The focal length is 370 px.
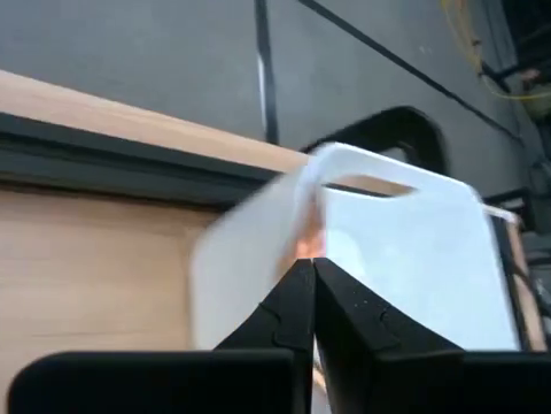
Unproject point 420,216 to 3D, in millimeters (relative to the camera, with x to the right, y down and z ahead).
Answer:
(76, 5, 193)

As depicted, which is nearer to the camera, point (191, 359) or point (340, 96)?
point (191, 359)

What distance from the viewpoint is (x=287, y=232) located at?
11.9cm

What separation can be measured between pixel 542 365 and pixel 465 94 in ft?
12.123

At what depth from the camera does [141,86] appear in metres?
1.169

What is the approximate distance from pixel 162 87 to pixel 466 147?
8.218ft

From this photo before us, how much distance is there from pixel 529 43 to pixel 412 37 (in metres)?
2.362

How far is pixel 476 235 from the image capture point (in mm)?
193

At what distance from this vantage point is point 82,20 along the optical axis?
3.608 feet

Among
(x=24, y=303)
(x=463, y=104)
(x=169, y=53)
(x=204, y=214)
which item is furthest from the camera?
(x=463, y=104)

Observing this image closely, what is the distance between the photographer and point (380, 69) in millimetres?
2277

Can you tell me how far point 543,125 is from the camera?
3.993 metres

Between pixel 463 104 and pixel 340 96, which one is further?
pixel 463 104

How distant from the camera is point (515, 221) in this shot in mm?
496

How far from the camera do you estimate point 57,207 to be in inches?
5.45

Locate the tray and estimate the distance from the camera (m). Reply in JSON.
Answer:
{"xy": [406, 265], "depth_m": 0.190}

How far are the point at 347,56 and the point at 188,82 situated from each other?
1.109 m

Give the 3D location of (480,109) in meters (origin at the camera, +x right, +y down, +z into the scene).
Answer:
(1.872, -0.885, 3.342)
